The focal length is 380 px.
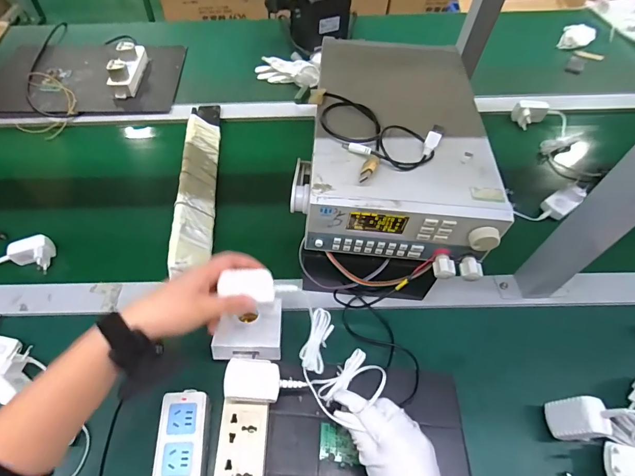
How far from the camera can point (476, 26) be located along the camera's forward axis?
2.295ft

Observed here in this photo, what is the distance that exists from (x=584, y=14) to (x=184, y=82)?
1213 mm

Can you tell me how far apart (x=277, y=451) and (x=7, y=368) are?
355mm

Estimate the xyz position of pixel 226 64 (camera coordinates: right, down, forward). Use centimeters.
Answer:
(-31.5, -59.6, 126.1)

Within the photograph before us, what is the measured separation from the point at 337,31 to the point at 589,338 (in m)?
0.796

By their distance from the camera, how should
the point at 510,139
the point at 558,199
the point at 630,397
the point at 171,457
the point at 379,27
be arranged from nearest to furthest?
1. the point at 171,457
2. the point at 630,397
3. the point at 558,199
4. the point at 510,139
5. the point at 379,27

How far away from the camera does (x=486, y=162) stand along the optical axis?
1.518 ft

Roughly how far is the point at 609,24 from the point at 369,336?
1.086 meters

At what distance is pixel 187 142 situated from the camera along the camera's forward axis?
2.244ft

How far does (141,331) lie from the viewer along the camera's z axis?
0.332m

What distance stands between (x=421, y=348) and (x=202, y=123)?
1.878ft

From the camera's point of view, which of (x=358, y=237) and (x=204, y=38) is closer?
(x=358, y=237)

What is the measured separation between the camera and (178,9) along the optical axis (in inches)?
74.87

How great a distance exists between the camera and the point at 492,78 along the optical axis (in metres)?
1.108

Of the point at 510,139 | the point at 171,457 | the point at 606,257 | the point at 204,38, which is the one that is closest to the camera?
the point at 171,457

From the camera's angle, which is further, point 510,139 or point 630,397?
point 510,139

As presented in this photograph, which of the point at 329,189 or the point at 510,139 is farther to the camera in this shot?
the point at 510,139

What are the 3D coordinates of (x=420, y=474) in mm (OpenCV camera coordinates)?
(99, 230, 378)

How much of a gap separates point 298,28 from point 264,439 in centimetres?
93.1

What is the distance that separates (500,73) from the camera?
3.649 ft

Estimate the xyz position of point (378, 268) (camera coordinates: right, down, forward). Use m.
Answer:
(0.075, 0.038, 0.483)

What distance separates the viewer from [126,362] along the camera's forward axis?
33.4 centimetres

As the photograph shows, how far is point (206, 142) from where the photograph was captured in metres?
0.718
